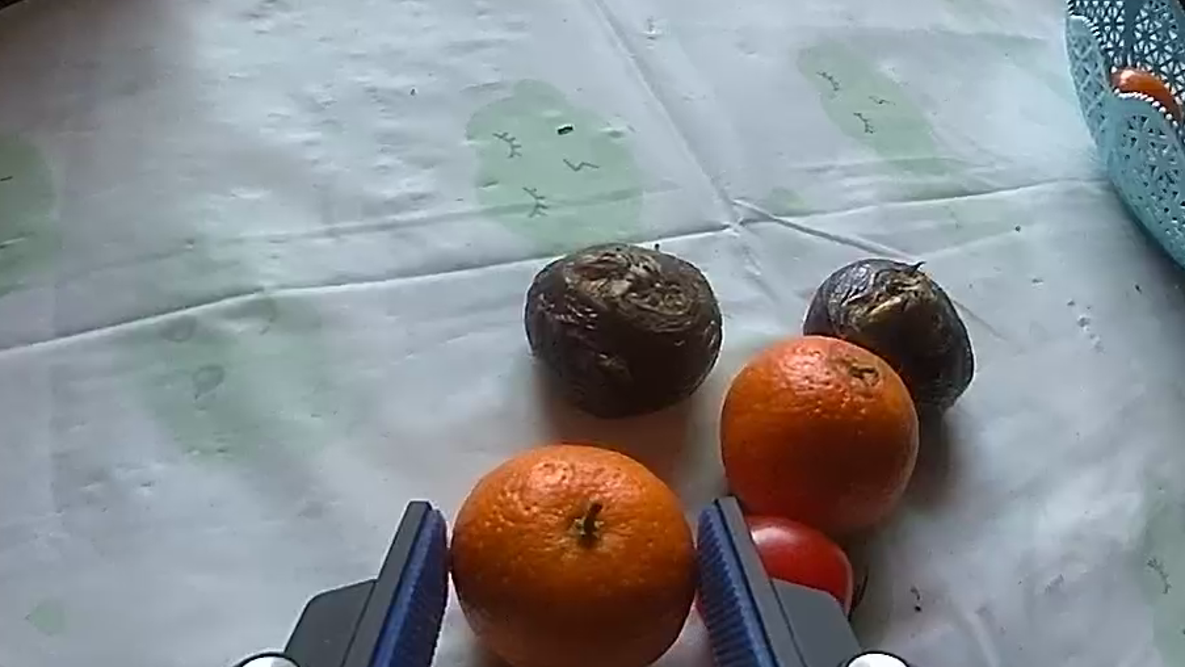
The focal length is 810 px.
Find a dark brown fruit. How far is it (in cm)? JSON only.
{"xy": [626, 323], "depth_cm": 15.2}
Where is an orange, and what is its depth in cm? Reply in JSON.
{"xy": [575, 549], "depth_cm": 11.4}
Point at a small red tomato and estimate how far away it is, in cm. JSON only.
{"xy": [801, 554], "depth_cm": 12.7}
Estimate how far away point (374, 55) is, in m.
0.226
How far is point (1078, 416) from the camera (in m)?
0.187
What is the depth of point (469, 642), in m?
0.129
